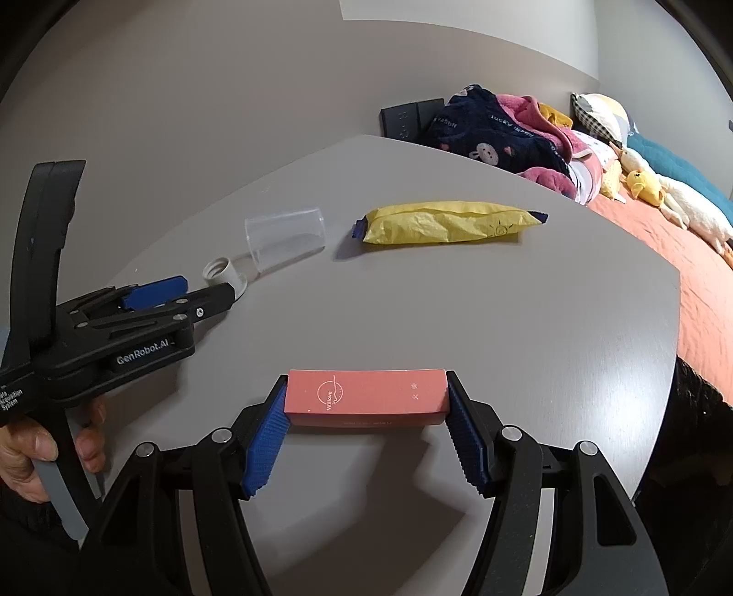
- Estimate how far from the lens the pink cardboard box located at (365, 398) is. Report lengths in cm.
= 10.5
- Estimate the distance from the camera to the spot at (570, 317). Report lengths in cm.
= 14.3
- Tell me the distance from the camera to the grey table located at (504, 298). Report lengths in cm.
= 16.1
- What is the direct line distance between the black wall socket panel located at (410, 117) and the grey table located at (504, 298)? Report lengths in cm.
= 45.8
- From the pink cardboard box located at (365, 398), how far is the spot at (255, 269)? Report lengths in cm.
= 15.8
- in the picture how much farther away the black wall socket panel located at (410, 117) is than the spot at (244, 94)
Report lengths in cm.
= 18.0
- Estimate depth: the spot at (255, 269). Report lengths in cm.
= 21.6
